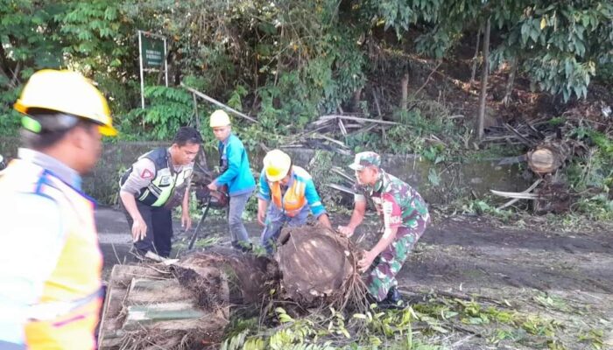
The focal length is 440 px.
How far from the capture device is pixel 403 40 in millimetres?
10734

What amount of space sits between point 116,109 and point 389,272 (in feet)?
26.1

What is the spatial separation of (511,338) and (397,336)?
962 millimetres

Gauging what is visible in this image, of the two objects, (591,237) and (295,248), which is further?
(591,237)

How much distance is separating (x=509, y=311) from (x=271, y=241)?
2.38m

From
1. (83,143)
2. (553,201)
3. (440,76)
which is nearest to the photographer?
(83,143)

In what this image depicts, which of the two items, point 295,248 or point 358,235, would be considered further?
point 358,235

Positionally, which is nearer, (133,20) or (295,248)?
(295,248)

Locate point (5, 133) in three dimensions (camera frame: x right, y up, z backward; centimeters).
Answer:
(-595, 82, -878)

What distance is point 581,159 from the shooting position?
324 inches

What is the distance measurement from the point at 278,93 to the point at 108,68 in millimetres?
3857

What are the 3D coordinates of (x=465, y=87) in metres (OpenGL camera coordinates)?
(4.16, 2.28, -11.62)

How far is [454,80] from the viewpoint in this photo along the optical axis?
11766 mm

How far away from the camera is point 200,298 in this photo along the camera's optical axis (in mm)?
3135

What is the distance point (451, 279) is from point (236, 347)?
3.00 meters

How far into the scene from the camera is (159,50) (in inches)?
358

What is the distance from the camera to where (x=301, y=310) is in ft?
12.2

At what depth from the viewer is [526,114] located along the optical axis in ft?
33.8

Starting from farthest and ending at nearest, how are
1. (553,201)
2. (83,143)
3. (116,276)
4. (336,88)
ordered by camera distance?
(336,88) > (553,201) > (116,276) > (83,143)

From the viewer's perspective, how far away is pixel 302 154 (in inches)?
330

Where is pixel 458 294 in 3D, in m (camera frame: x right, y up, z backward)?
(1.60, -1.26, -4.69)

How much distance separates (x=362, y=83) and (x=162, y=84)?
4.44 m

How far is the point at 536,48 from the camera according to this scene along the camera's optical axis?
7.21m
